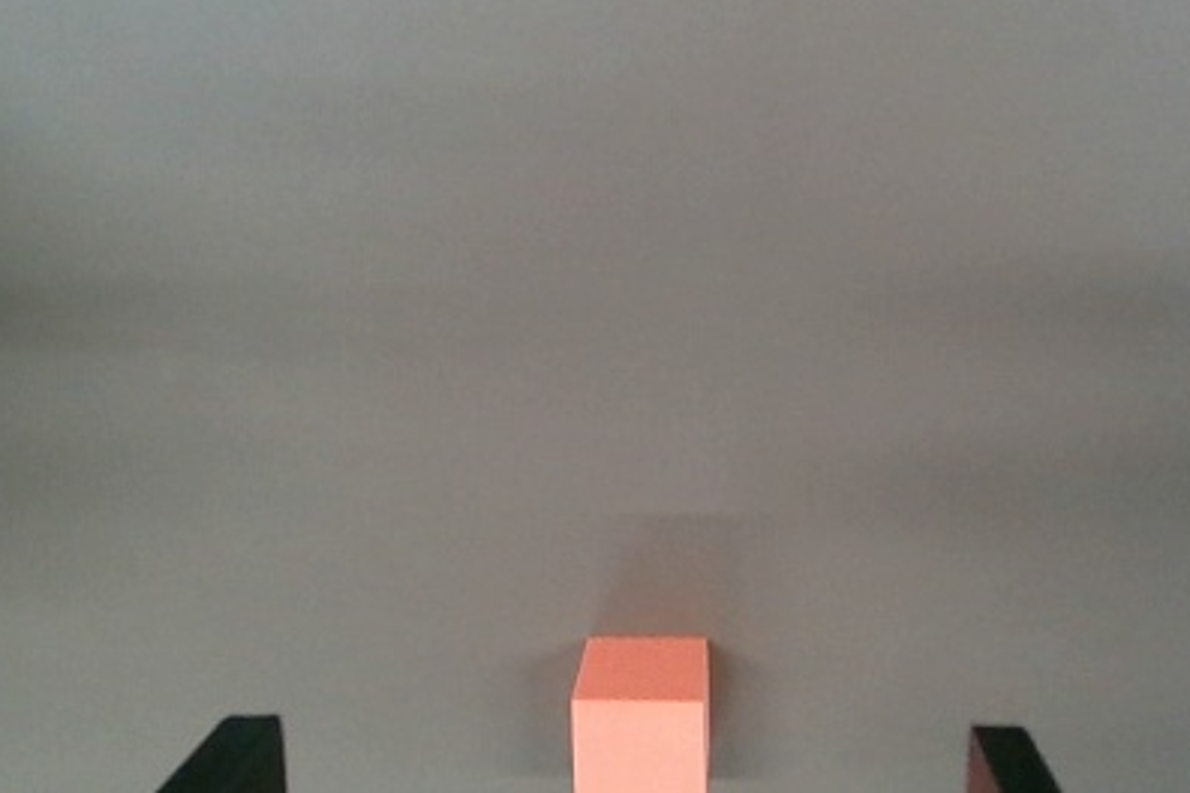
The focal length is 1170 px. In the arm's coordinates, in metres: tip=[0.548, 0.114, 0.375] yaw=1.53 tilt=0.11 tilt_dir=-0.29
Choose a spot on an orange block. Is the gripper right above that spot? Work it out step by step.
Orange block: pixel (641, 686)
Spot straight below the gripper: (704, 266)
Gap right in the picture ≈ -0.031 m
Gap up in the picture ≈ -0.190 m
Picture right, in the arm's axes = (cos(yaw), sin(yaw)) = (cos(1.53), sin(1.53)) = (0.041, 0.999)
Picture up, in the arm's axes = (-sin(yaw), cos(yaw)) = (-0.999, 0.041)
Move = gap right × picture right + gap up × picture up = -0.031 × (0.041, 0.999) + (-0.190) × (-0.999, 0.041) = (0.189, -0.039) m
Goal = tip + move = (0.548, 0.114) + (0.189, -0.039) = (0.737, 0.075) m
Distance to move = √(0.189² + (-0.039)²) = 0.193 m
Lined up (within 0.02 m)? 0.193 ≥ 0.02, so no
